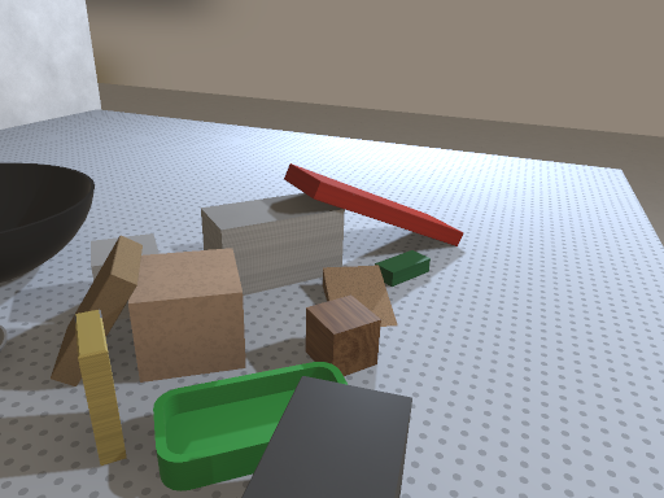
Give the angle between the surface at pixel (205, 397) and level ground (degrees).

90

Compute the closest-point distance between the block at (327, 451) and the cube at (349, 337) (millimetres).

69

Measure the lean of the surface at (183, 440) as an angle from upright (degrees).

90

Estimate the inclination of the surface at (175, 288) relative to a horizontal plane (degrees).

0

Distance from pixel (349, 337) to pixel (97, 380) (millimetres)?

136

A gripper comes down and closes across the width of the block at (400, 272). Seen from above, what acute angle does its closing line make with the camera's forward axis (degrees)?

40

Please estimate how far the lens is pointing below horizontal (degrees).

25

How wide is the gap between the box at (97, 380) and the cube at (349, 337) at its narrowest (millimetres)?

114

